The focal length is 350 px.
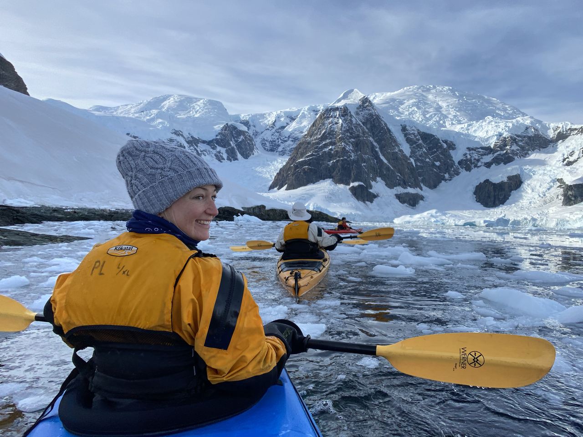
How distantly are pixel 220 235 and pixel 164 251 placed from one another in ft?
54.7

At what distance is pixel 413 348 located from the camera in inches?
95.0

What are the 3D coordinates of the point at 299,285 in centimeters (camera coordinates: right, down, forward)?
(12, 109, 565)

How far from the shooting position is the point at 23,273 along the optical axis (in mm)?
6379

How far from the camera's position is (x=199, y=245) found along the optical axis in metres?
11.8

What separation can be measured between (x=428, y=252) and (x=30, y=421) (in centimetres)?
1226

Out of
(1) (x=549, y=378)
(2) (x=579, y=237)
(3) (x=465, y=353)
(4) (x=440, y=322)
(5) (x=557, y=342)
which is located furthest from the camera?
(2) (x=579, y=237)

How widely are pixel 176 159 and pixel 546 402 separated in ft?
10.1

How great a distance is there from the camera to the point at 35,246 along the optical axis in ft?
32.5

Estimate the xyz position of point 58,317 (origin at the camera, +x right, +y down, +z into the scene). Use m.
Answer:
(-0.95, 0.40, 1.42)

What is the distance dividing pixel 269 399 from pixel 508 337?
67.6 inches

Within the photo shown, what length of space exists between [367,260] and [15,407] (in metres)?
8.93

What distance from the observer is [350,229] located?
1878 cm

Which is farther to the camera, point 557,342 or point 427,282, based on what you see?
point 427,282

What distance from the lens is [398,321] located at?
452 centimetres

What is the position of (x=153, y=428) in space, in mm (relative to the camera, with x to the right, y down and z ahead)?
(-540, 824, 1370)

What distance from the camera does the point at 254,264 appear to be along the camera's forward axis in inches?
359

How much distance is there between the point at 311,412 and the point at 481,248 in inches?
576

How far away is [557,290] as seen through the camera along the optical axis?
6.43 metres

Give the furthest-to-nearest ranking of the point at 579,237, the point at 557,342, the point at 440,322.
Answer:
the point at 579,237 → the point at 440,322 → the point at 557,342

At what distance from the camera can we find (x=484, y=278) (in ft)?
25.2

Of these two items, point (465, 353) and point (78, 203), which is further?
point (78, 203)

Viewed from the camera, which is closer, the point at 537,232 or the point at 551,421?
the point at 551,421
